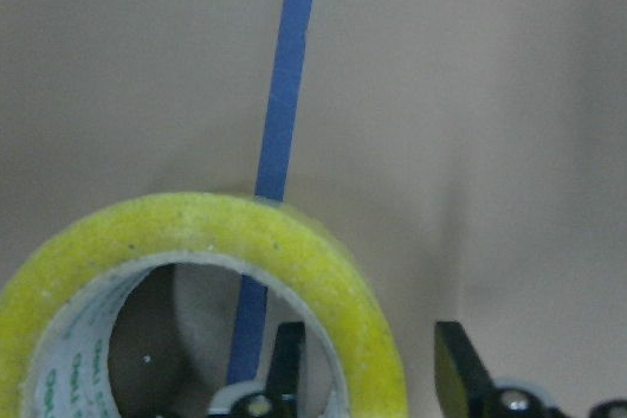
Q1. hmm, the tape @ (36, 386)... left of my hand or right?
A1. Left

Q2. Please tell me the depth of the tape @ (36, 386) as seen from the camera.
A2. 13.8 cm

